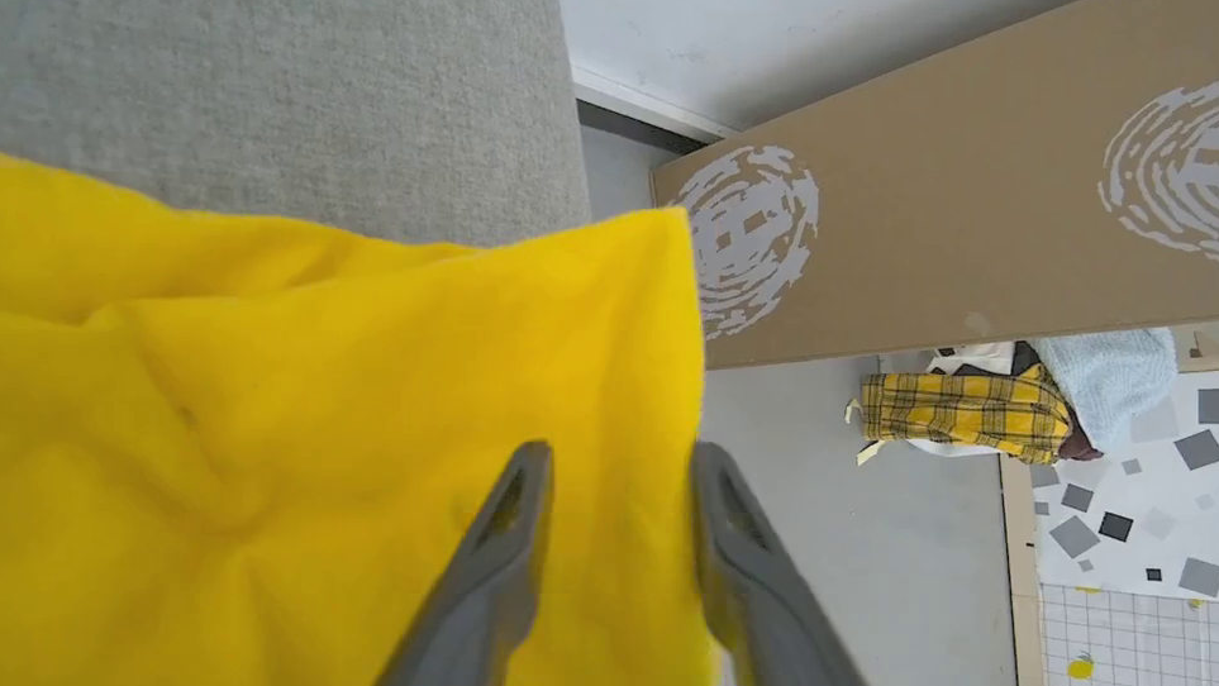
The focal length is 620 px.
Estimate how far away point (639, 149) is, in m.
0.698
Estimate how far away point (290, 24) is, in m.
0.125
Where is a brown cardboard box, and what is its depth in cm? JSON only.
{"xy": [1146, 163], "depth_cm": 43.2}
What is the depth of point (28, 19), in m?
0.093
